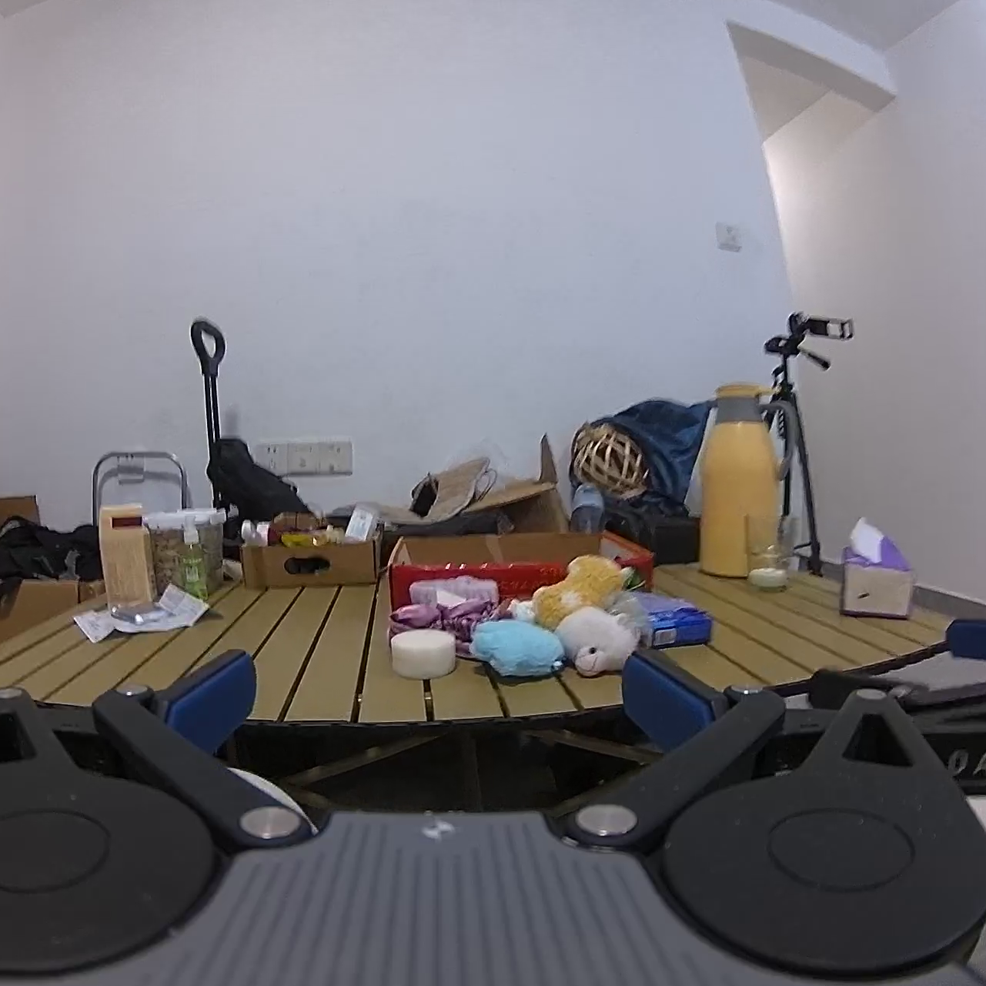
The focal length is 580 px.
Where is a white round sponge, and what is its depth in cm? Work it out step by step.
Pixel: (422, 655)
Edge pixels: (390, 655), (456, 655)
Size in pixels = 456 - 390 = 66 px
Physical size ~ 6.1 cm
Distance from the camera = focal length * physical size / size in pixels = 580 * 6.1 / 66 = 53.6 cm
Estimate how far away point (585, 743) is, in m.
0.500
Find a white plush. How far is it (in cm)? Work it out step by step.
Pixel: (594, 640)
Edge pixels: (572, 664), (619, 618)
Size in pixels = sqrt((619 - 572)**2 + (664 - 618)**2) = 66 px
Physical size ~ 6.0 cm
Distance from the camera = focal length * physical size / size in pixels = 580 * 6.0 / 66 = 52.7 cm
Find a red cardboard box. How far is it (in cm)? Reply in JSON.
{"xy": [444, 573], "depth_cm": 67.9}
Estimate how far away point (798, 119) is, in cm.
220.2
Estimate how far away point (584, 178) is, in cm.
145.0
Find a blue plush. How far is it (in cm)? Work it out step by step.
Pixel: (517, 651)
Edge pixels: (470, 648), (563, 648)
Size in pixels = 563 - 470 = 93 px
Physical size ~ 8.4 cm
Distance from the camera = focal length * physical size / size in pixels = 580 * 8.4 / 93 = 52.4 cm
